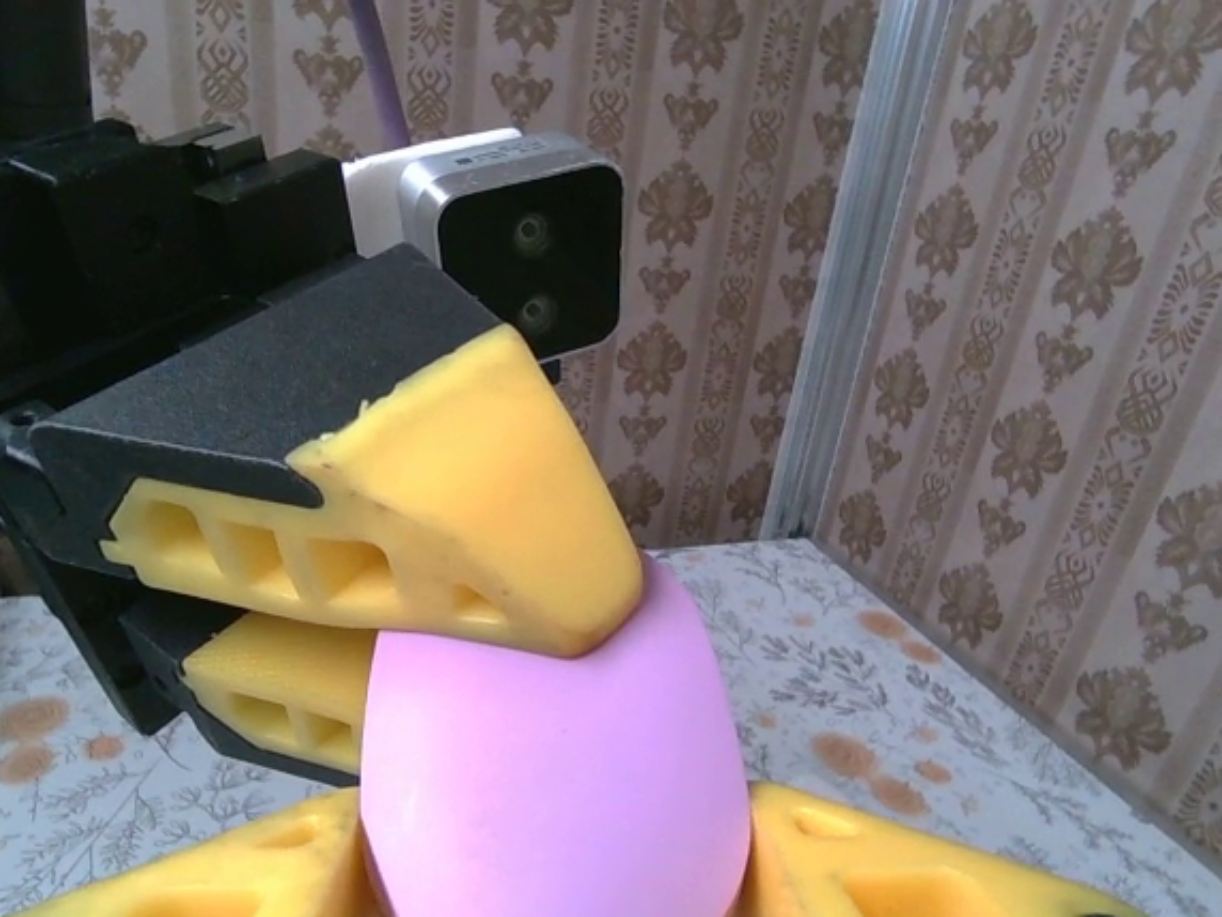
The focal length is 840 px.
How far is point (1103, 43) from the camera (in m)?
0.555
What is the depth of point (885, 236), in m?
0.740
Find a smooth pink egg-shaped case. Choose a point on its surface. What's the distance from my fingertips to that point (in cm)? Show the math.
Where the fingertips would meet: at (555, 830), depth ≈ 9.3 cm
Smooth pink egg-shaped case: at (560, 817), depth ≈ 7.8 cm
Ahead = object depth - fingertip depth = 7.8 - 9.3 = -1.5 cm
Right of the fingertips ≈ 0.0 cm
Down from the fingertips ≈ -0.7 cm
Straight-line distance = √(ahead² + right² + down²) = √((-1.5)² + 0.0² + (-0.7)²) = 1.7 cm
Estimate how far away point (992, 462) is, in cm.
65.4
